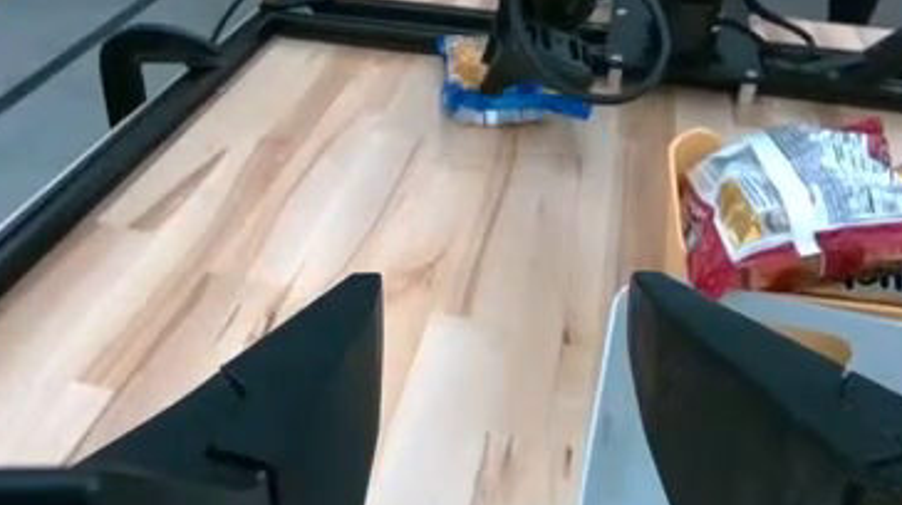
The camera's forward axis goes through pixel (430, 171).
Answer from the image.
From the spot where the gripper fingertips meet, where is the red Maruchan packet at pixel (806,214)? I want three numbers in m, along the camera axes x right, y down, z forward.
(0.147, -0.001, 0.224)
